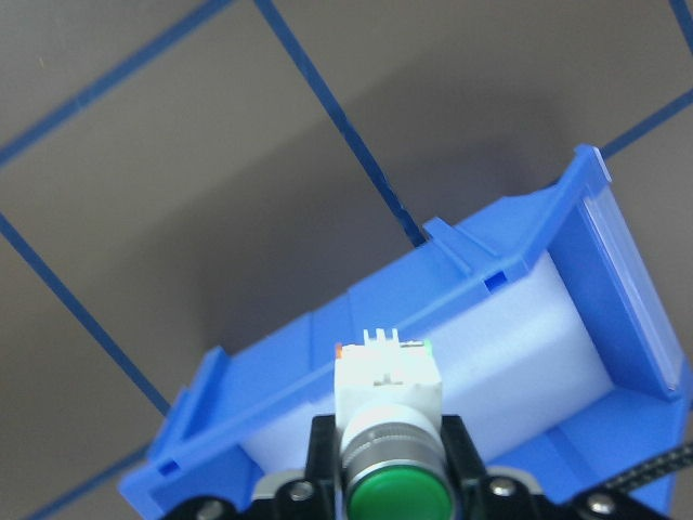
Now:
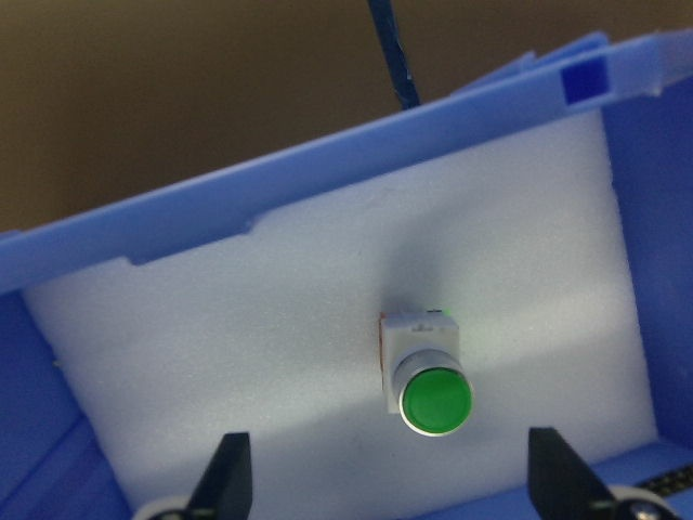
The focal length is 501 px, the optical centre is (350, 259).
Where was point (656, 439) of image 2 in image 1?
[614, 388]
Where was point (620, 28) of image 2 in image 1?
[530, 148]
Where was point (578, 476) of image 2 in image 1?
on the gripper
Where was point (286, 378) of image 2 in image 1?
hidden
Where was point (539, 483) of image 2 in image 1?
on the gripper
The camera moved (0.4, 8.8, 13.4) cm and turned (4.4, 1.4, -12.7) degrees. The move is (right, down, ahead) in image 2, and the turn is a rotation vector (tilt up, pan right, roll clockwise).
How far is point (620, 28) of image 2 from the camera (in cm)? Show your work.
Match in image 1: (530, 148)
Lens distortion: small
Corrected for the turn = (530, 148) rotated by (-4.4, -1.4, 12.7) degrees = (530, 228)
Parallax in y = 228 − 28 = 200 px
Pixels from centre = 228 − 259 = -31 px
Depth = (focal length × move down − pixels from centre × move ahead) / parallax = (501 × 8.8 − (-31) × 13.4) / 200 = (4408.8 − (-415.4)) / 200 = 4824.2 / 200 = 24.1 cm
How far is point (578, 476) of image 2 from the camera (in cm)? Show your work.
Match in image 1: it moves with the camera, so can't triangulate
Estimated depth ≈ 11.9 cm
